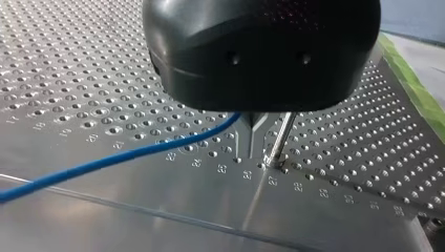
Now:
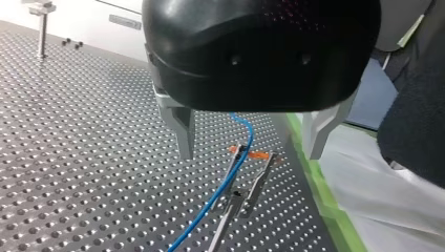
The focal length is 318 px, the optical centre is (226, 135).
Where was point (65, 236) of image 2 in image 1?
[133, 101]
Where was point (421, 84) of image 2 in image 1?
out of view
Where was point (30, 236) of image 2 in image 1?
[99, 97]
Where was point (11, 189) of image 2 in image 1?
[80, 61]
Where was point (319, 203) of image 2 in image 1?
[418, 106]
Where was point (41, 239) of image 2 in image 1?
[109, 100]
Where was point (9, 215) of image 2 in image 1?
[79, 80]
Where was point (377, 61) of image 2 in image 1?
out of view
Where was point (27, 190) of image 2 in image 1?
[97, 64]
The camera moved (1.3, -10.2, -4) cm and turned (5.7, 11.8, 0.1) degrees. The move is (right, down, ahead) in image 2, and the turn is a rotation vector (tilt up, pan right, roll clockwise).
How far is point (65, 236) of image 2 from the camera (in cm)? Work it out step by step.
Match in image 1: (133, 101)
Lens distortion: small
Corrected for the turn = (133, 101) rotated by (-5.7, -11.8, -0.1) degrees = (57, 132)
Disparity in y = 132 - 236 = -104 px
Pixels from centre = 132 - 135 = -3 px
Depth = (focal length × move down - pixels from centre × move ahead) / disparity = (318 × (-10.2) - (-3) × (-4)) / (-104) = (-3243.6 - 12) / (-104) = -3255.6 / (-104) = 31.3 cm
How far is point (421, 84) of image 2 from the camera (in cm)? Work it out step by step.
Match in image 1: out of view, so can't triangulate
Depth ≈ 80.6 cm
